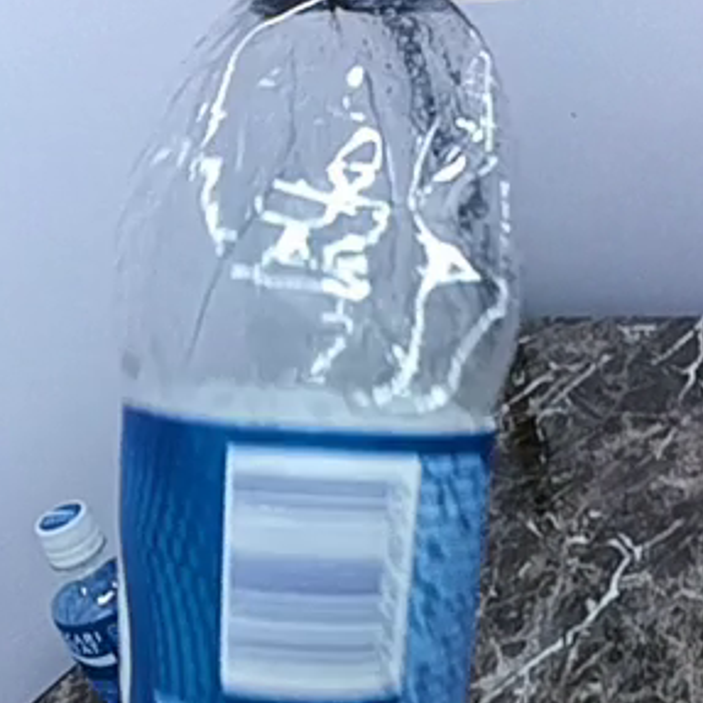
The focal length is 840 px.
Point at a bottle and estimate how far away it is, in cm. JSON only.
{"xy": [319, 268], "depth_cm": 10.0}
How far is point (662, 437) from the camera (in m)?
0.690
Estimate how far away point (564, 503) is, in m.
0.652
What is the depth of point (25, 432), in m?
0.630
